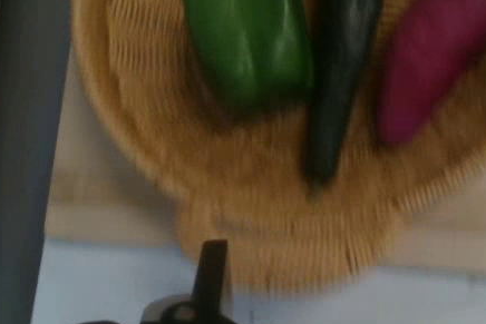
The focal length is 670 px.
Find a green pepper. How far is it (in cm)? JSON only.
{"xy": [245, 18], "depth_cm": 36.1}
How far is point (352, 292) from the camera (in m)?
0.394
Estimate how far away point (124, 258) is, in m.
0.413
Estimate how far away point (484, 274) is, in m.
0.383
